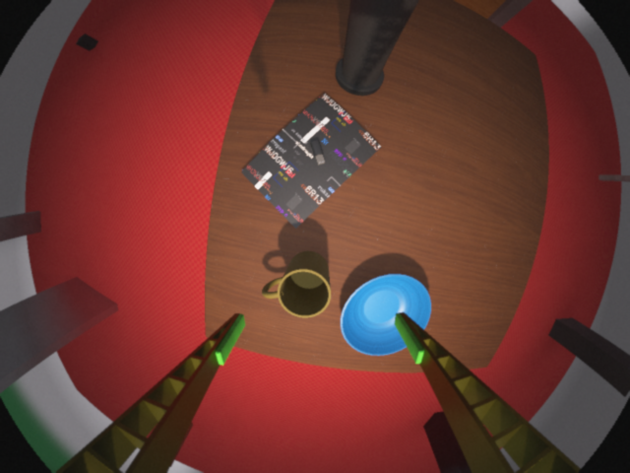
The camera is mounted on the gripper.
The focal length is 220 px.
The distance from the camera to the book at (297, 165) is 0.353 m.
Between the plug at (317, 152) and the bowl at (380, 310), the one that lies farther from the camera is the bowl.
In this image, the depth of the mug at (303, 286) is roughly 0.398 m.
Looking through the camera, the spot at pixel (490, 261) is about 0.382 m away.
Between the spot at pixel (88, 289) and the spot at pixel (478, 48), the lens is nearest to the spot at pixel (478, 48).
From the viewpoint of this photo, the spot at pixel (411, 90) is 0.331 m away.
